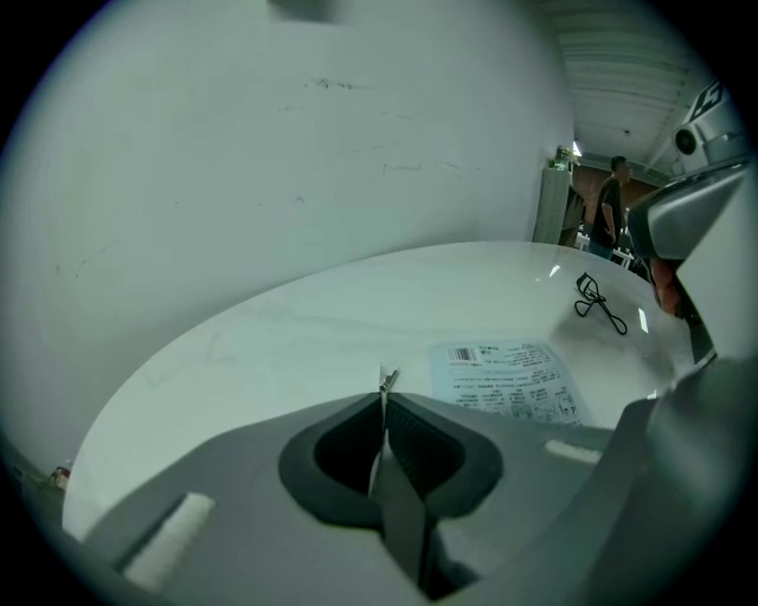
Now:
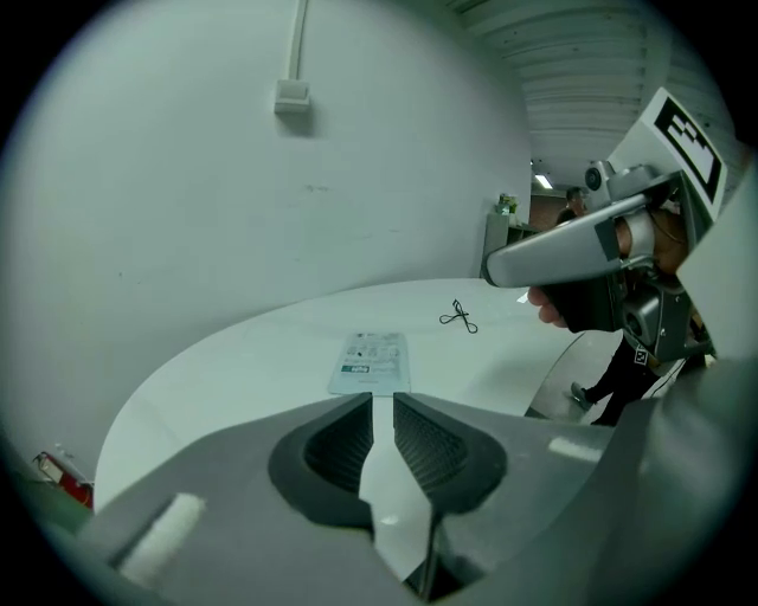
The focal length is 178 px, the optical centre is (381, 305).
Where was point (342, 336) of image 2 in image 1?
[416, 358]
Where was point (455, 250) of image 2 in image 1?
[514, 208]
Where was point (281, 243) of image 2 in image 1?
[269, 171]
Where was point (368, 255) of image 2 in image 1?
[417, 199]
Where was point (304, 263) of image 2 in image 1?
[313, 207]
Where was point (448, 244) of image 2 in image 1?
[508, 198]
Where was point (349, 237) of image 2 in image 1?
[389, 166]
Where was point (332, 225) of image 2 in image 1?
[360, 143]
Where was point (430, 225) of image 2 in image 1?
[492, 168]
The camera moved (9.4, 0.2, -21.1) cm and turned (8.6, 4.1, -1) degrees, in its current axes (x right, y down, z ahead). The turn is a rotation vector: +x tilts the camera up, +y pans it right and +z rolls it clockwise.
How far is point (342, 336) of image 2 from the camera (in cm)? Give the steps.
Same point in image 1: (416, 358)
Lens distortion: small
Corrected for the turn = (416, 358) rotated by (-8.6, -4.1, 1) degrees = (403, 388)
Parallax in x = 403 − 342 = 61 px
Pixels from centre = 403 − 381 = 22 px
Depth = (focal length × move right − pixels from centre × move ahead) / parallax = (178 × 9.4 − 22 × (-21.1)) / 61 = (1673.2 − (-464.2)) / 61 = 2137.4 / 61 = 35.0 cm
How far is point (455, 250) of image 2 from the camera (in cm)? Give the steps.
Same point in image 1: (514, 208)
Lens distortion: too large to triangulate
Estimated depth ≈ 81.4 cm
